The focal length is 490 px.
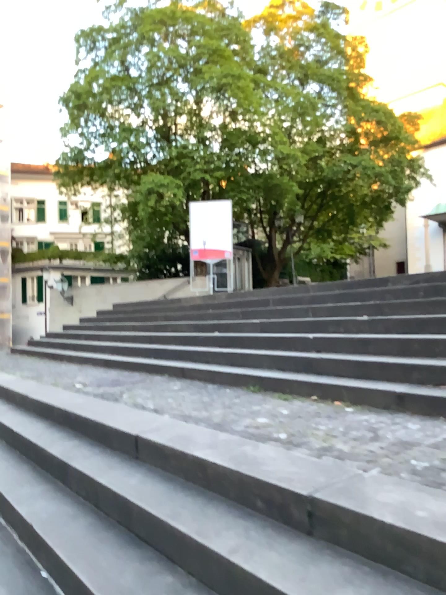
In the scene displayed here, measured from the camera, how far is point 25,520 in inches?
94.9

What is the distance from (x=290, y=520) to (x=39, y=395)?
290 cm

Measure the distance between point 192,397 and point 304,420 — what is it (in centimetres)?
98

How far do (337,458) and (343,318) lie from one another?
2.67 m

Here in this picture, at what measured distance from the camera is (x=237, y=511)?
2.03 metres

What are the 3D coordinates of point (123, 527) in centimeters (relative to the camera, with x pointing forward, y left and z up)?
(231, 47, -112)

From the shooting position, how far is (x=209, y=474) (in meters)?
2.21

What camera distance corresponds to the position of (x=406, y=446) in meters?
2.35

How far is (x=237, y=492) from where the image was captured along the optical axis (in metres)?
2.08

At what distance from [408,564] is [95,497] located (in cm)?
160

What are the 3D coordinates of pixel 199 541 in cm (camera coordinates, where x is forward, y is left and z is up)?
(181, 8, -92)

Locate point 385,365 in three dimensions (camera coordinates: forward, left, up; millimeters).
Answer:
(3693, -1231, -556)

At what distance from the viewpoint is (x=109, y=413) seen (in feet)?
10.7

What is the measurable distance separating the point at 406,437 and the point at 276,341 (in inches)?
96.9

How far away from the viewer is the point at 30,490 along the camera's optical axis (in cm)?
262

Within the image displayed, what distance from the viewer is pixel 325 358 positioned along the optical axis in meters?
4.22

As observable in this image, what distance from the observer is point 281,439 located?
7.82ft
